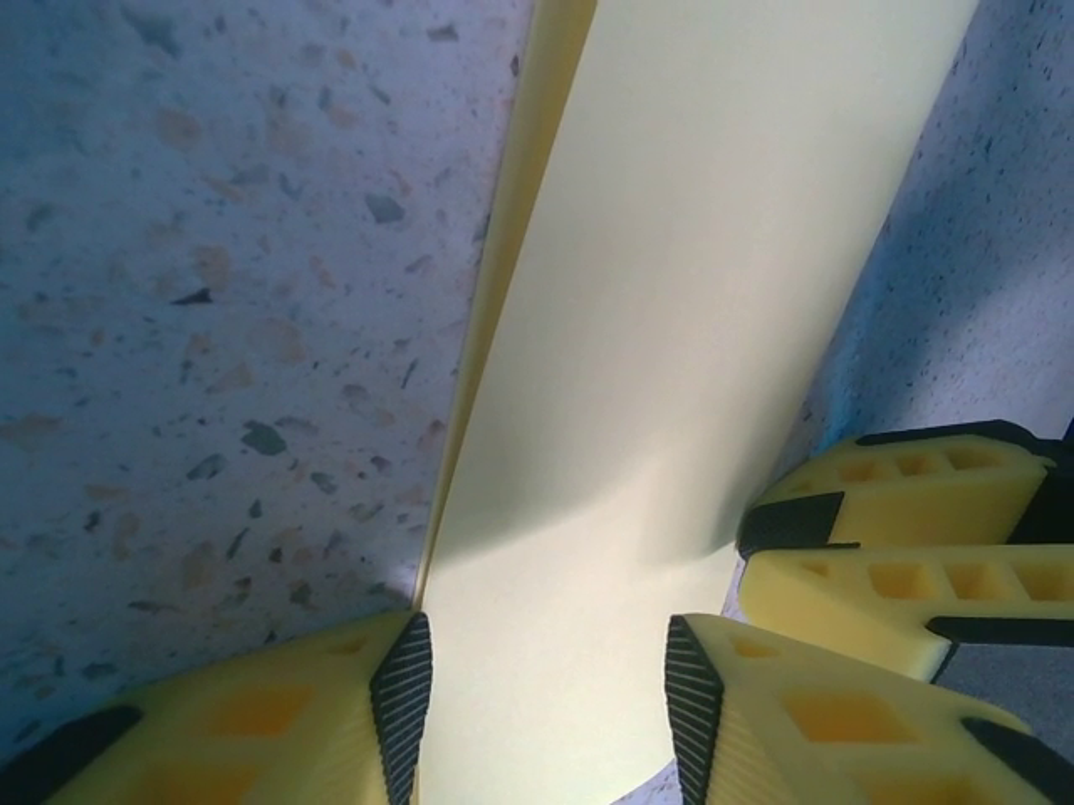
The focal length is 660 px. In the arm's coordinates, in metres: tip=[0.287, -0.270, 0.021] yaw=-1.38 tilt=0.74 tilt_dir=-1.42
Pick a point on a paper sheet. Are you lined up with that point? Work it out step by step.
Paper sheet: pixel (732, 150)
Going straight down, the gripper lands at: (491, 594)
Error right in the picture ≈ 0.048 m
Error up in the picture ≈ 0.061 m
Picture right, in the arm's axes = (cos(yaw), sin(yaw)) = (cos(-1.38), sin(-1.38)) = (0.190, -0.982)
Picture up, in the arm's axes = (-sin(yaw), cos(yaw)) = (0.982, 0.190)
Move = error right × picture right + error up × picture up = 0.048 × (0.190, -0.982) + 0.061 × (0.982, 0.190) = (0.069, -0.036) m
Goal = tip + move = (0.287, -0.270) + (0.069, -0.036) = (0.356, -0.306) m
Length of the move = √(0.069² + (-0.036)²) = 0.078 m
Lined up (within 0.02 m)? 0.078 ≥ 0.02, so no
